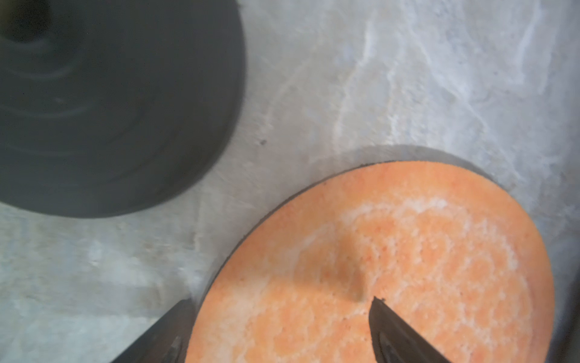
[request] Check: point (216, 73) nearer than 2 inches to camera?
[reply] No
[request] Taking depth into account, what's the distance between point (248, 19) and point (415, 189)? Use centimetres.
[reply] 9.7 centimetres
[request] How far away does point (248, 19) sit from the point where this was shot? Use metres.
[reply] 0.081 metres
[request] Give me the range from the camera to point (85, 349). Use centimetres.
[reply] 8.8 centimetres
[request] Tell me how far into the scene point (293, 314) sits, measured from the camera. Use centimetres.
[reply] 9.0 centimetres
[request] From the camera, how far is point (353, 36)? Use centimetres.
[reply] 8.7 centimetres
